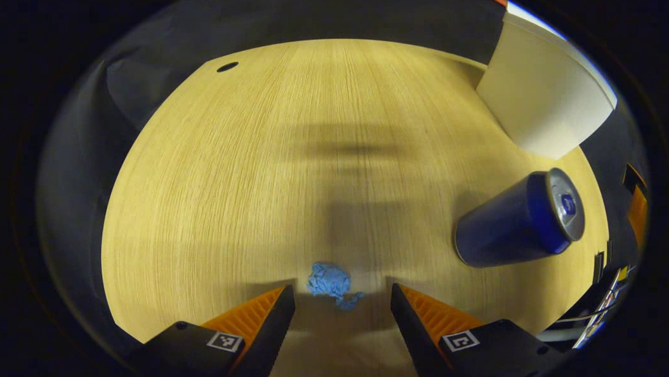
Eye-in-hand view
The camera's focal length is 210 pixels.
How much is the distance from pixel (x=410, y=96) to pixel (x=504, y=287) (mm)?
They're about 329 mm apart.
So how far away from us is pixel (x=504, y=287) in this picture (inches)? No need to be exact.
Somewhere near 6 in.
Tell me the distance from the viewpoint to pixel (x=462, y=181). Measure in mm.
It's about 204 mm away.
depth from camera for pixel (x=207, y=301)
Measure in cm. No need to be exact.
14 cm.
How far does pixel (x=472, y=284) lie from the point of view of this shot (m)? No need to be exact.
0.15 m or so.
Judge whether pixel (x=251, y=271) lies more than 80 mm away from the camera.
Yes
